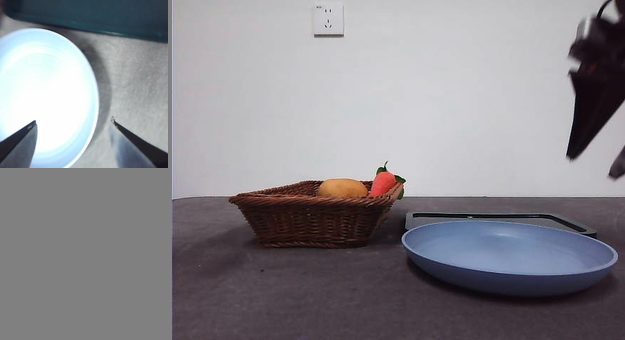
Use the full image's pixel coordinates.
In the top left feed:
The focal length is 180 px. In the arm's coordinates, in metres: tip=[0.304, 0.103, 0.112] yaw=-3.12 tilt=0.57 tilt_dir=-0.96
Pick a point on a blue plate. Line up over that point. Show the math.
Blue plate: at (33, 96)
Spot straight below the gripper: (97, 118)
Gap right in the image ~ -0.099 m
Gap up in the image ~ 0.030 m
Image right, in the arm's axes = (cos(yaw), sin(yaw)) = (cos(-3.12), sin(-3.12)) = (-1.000, -0.022)
Image up, in the arm's axes = (-sin(yaw), cos(yaw)) = (0.022, -1.000)
Move = gap right * image right + gap up * image up = -0.099 * (-1.000, -0.022) + 0.030 * (0.022, -1.000) = (0.100, -0.028) m
Target = tip + move = (0.304, 0.103) + (0.100, -0.028) = (0.404, 0.075) m
Length of the move = sqrt(0.100**2 + (-0.028)**2) = 0.104 m
Lined up before moving (within 0.02 m)? 0.104 >= 0.02, so no
